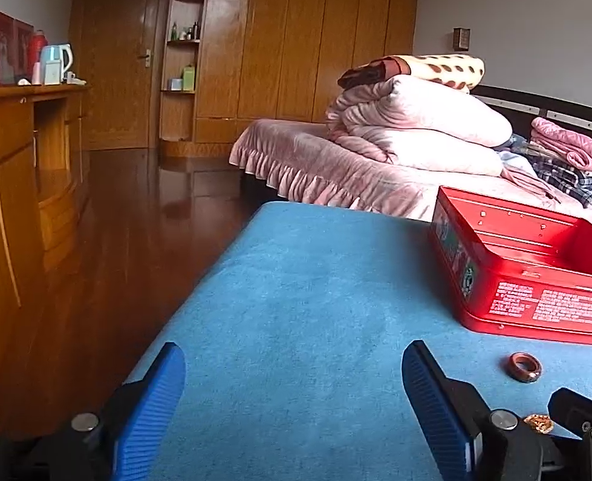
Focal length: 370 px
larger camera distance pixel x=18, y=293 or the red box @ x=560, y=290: Pixel x=18, y=293.
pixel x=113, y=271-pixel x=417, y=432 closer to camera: Pixel x=417, y=432.
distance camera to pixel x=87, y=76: 3.00 m.
